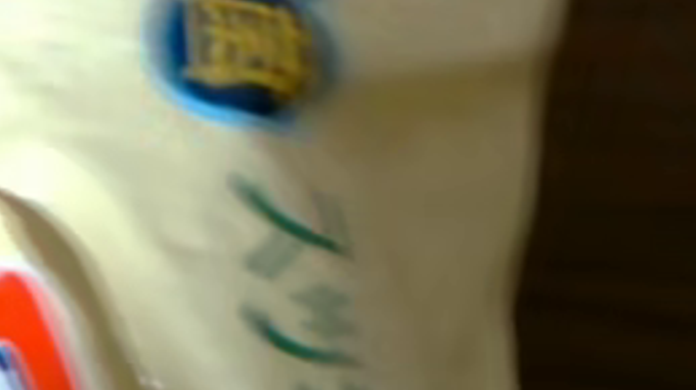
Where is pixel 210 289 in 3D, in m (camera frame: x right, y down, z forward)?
(-0.012, 0.008, 0.076)

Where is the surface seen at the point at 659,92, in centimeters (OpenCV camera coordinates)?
(3.7, -1.2, 10.9)

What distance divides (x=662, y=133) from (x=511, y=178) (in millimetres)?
19

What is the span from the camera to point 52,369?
79mm

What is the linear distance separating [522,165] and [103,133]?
51mm

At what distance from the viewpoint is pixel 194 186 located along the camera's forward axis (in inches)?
3.08

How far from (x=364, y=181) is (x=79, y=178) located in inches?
1.05

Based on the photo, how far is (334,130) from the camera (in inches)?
3.29

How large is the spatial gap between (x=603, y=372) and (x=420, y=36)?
0.154 ft

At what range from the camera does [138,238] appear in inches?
3.08

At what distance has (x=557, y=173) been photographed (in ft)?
0.37

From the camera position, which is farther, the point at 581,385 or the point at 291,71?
the point at 581,385

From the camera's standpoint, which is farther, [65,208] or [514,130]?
[514,130]

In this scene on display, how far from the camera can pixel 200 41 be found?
81mm

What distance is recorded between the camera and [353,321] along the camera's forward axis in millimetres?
78

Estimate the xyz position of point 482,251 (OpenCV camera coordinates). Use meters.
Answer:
(0.016, 0.007, 0.105)

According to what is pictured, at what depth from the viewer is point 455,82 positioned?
0.10 metres

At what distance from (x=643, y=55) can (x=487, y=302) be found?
0.117 feet

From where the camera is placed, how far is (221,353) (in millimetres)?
76
